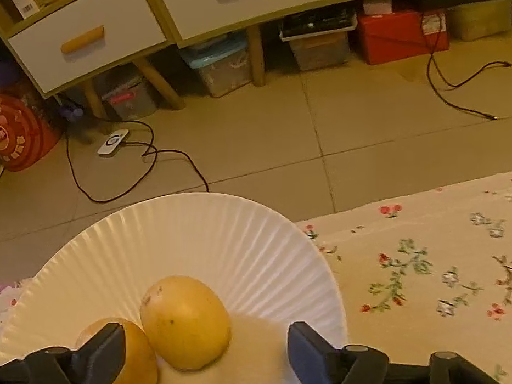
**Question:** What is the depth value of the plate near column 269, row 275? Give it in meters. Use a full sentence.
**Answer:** The camera is separated from the plate near column 269, row 275 by 0.215 meters.

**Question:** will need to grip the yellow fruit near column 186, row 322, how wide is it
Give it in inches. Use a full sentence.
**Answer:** The span of the yellow fruit near column 186, row 322 from edge to edge is 1.6 inches.

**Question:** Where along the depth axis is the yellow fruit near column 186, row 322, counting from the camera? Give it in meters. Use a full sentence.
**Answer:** The yellow fruit near column 186, row 322 appears at a camera distance of 0.198 meters.

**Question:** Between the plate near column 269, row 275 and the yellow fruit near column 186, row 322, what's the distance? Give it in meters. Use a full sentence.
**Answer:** Going straight from the plate near column 269, row 275 to the yellow fruit near column 186, row 322 covers 0.051 meters.

